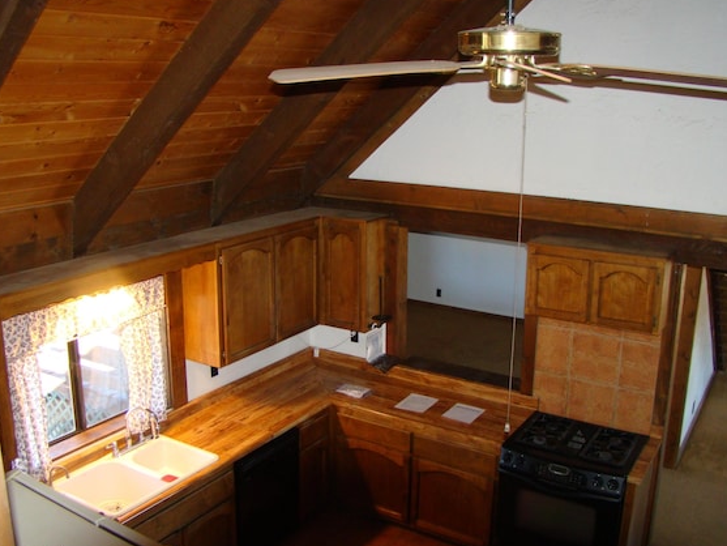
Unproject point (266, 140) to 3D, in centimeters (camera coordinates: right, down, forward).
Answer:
(-54, -75, 418)

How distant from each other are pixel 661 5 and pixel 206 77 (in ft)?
7.86

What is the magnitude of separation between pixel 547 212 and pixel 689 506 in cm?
235

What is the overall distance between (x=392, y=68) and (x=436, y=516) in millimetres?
3395

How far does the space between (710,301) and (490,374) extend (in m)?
2.52

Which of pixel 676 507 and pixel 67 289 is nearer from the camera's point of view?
pixel 67 289

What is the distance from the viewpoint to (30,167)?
3.18 meters

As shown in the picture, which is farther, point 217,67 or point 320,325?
point 320,325

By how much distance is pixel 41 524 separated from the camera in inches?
57.1

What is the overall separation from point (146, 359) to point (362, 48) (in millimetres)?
2082

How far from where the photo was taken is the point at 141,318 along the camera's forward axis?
4.13 metres

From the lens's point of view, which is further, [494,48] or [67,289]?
[67,289]

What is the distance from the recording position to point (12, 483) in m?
1.49

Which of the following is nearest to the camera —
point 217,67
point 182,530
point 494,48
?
point 494,48

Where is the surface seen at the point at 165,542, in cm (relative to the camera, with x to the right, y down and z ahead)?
(-100, 136, 374)

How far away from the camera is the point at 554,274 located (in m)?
4.32

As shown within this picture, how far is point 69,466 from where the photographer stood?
12.8 ft

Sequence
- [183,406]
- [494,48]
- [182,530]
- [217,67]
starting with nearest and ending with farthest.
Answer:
[494,48]
[217,67]
[182,530]
[183,406]

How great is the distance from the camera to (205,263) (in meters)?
4.20

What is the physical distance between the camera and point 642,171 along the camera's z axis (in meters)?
4.15

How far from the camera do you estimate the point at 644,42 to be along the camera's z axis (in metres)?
3.95

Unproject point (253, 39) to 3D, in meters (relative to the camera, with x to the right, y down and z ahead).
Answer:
(-0.49, -1.05, 3.35)

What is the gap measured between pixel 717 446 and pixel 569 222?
2.74 m
